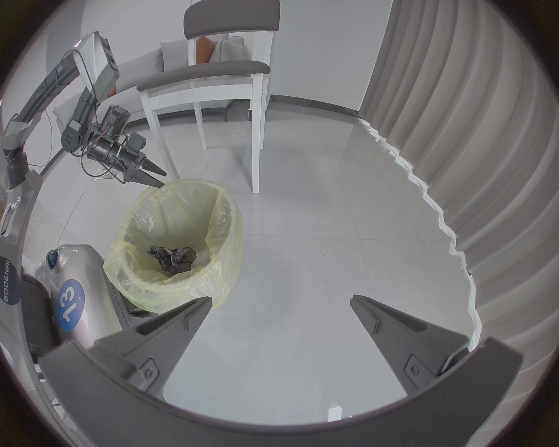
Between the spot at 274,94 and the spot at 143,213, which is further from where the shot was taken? the spot at 274,94
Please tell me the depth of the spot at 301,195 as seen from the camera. 63.0cm
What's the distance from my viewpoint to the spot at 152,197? 25.3cm
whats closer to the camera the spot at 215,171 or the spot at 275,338 the spot at 275,338
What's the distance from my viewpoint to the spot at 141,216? 23.8cm
